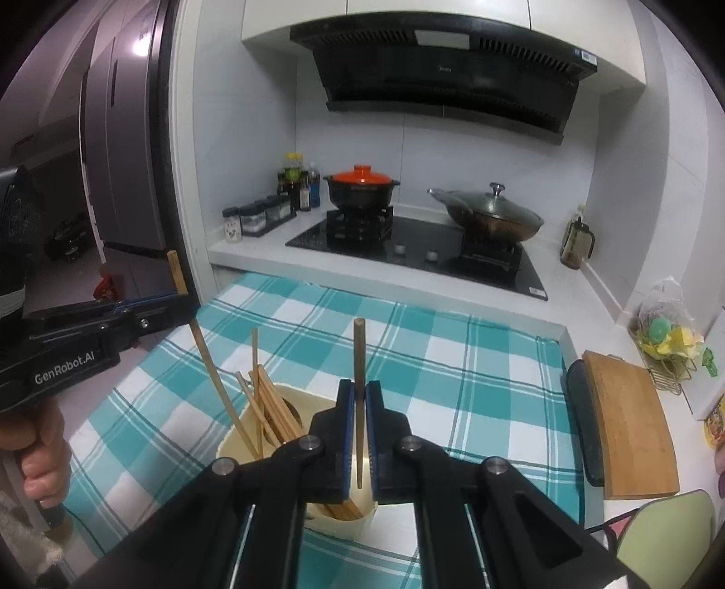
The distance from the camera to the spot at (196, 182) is 65 centimeters.
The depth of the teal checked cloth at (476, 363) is 50 centimeters.
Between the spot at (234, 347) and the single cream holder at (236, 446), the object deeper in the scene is the spot at (234, 347).
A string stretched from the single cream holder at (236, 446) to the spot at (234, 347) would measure 30 centimeters.
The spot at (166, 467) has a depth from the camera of 29 centimeters.
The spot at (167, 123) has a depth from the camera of 49 centimeters.
